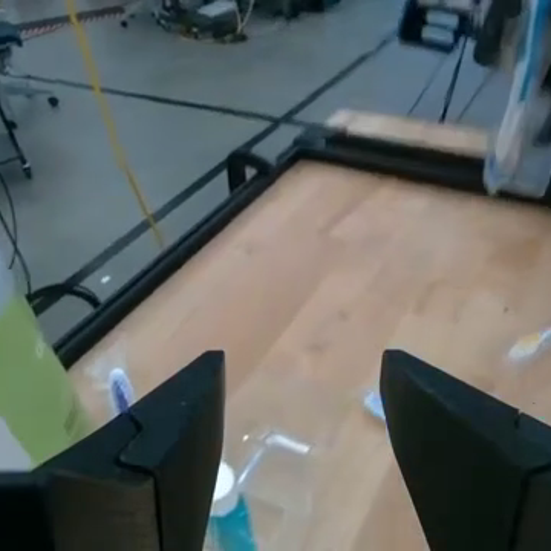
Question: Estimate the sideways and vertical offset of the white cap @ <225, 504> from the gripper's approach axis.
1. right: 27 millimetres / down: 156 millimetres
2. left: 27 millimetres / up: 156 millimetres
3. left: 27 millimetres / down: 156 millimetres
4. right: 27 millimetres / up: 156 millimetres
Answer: 3

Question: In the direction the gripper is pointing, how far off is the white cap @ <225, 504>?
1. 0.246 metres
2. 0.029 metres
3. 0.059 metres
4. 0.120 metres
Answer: 4

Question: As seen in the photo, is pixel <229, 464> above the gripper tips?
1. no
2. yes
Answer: 1

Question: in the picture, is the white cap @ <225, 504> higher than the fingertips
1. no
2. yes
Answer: 1

